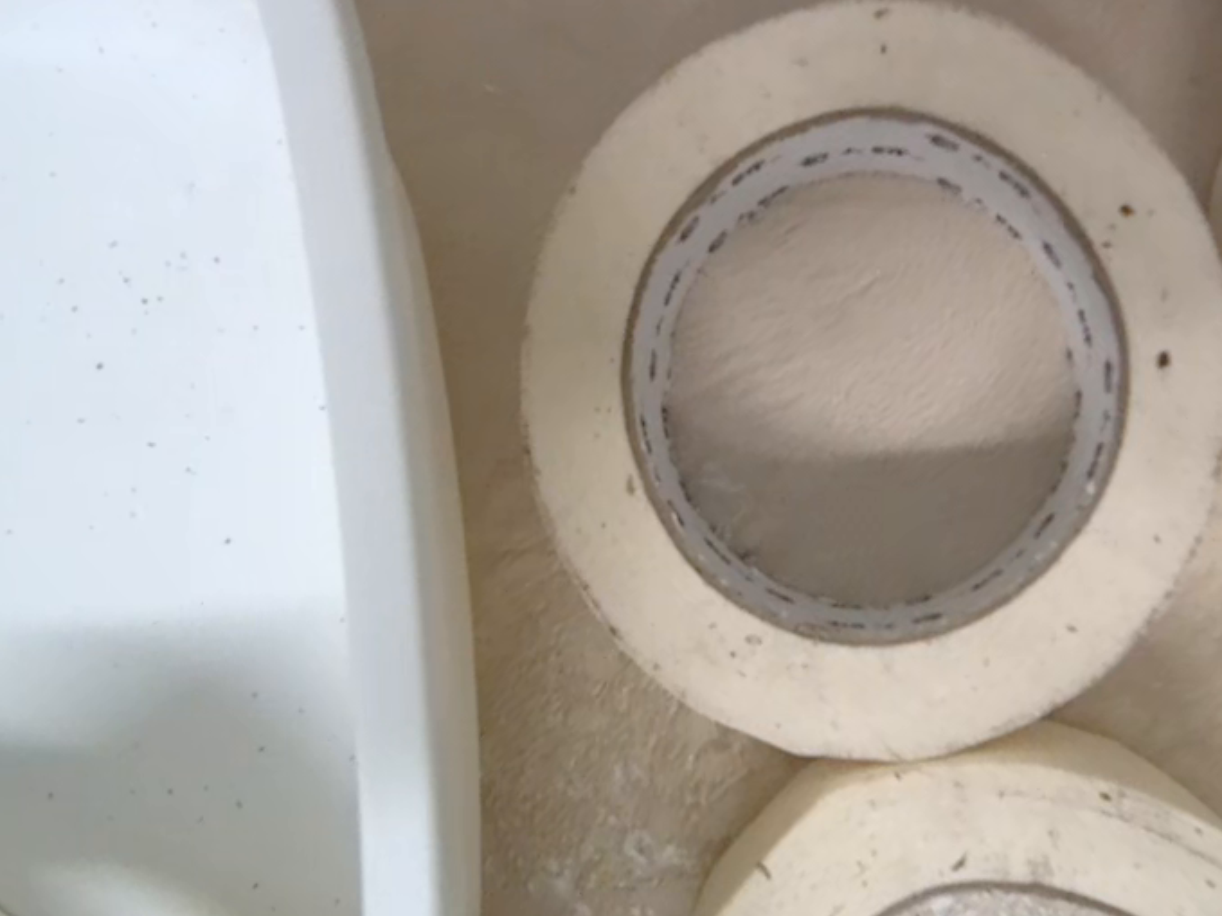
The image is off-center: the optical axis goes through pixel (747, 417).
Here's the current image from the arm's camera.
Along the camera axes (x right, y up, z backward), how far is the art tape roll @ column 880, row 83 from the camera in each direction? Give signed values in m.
(0.022, 0.050, -0.198)
